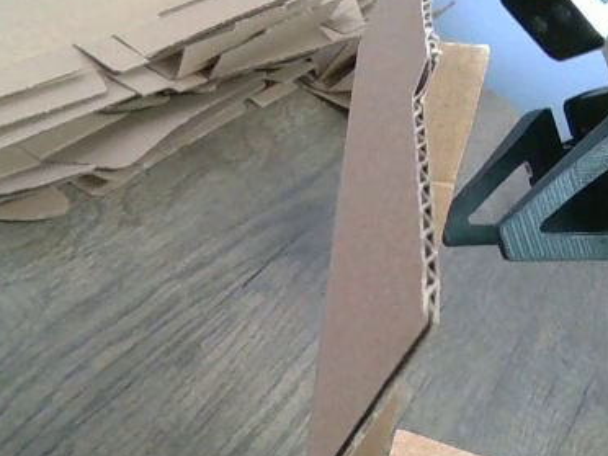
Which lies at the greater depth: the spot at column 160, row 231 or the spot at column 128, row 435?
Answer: Between the spot at column 160, row 231 and the spot at column 128, row 435, the one lying at greater depth is the spot at column 160, row 231.
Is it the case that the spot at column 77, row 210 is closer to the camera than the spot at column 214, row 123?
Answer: Yes.
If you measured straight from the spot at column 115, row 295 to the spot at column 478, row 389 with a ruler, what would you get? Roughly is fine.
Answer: The distance separating the spot at column 115, row 295 and the spot at column 478, row 389 is roughly 0.23 m.
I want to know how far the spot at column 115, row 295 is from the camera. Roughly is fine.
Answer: The spot at column 115, row 295 appears at a camera distance of 0.35 m.
